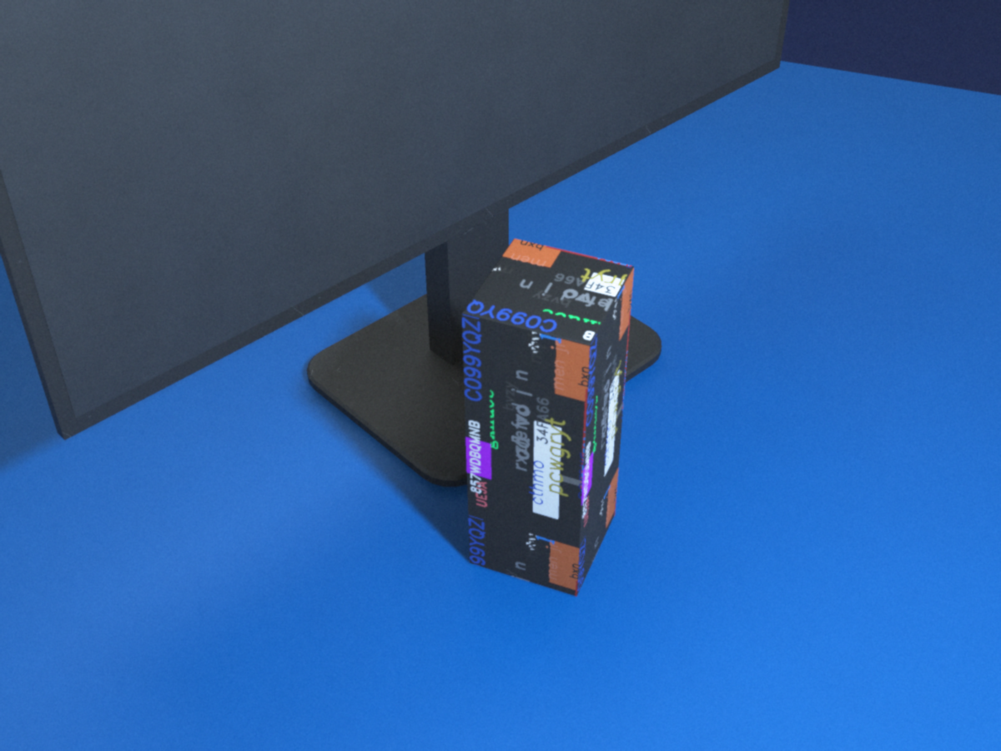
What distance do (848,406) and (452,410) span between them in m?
0.28

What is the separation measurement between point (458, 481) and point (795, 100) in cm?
59.4

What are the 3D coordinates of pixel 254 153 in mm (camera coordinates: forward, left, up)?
(686, 131, 118)

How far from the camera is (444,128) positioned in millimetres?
778

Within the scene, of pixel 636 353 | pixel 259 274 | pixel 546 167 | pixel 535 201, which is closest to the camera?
pixel 259 274

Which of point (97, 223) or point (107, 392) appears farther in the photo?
point (107, 392)

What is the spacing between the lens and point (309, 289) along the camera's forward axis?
0.77 meters

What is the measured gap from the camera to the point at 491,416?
0.70 m

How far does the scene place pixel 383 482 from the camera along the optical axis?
0.84 metres

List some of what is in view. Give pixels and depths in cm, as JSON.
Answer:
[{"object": "monitor", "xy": [316, 176], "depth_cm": 72.5}]

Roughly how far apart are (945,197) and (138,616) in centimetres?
74.1

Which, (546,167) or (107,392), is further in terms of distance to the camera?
(546,167)

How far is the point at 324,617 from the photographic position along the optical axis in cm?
76.1

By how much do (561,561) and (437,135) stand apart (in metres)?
0.27

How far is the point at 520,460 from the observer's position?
0.71 m

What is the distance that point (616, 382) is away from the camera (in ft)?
2.38

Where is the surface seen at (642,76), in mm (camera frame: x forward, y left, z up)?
(889, -98, 206)

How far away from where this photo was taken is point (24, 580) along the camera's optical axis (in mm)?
784
